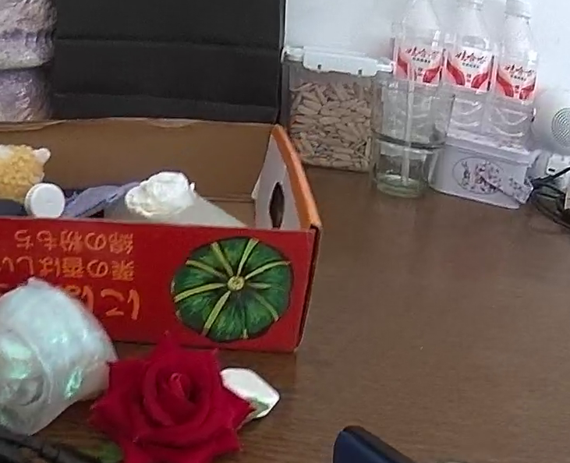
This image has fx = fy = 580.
(1) distance from the surface at (135, 171) to the surface at (16, 232)?
A) 0.230 meters
B) 0.418 meters
Solution: A
(2) Depth estimate for the surface at (97, 231), please.
A) 0.260 meters
B) 0.061 meters
C) 0.127 meters
Solution: A
(3) Judging from the image, how far is the surface at (32, 323) from the surface at (415, 238)?
A) 0.508 meters
B) 0.345 meters
Solution: B
(4) Is the distance from the camera to the surface at (486, 66) smaller than the distance from the camera to the surface at (415, 238)?
A) Yes
B) No
Solution: B
(5) What distance is the surface at (267, 131) from the camera at?
A) 0.479 meters
B) 1.149 meters
C) 0.742 meters
D) 1.778 meters
Solution: A
(6) What's the camera's distance to the surface at (135, 171)?
A) 0.269 meters
B) 0.480 meters
C) 1.531 meters
D) 0.858 meters
Solution: B
(7) Tell me the distance between the surface at (267, 131) and the surface at (486, 66).
A) 0.484 meters
B) 0.722 meters
C) 0.325 meters
D) 0.218 meters
Solution: C
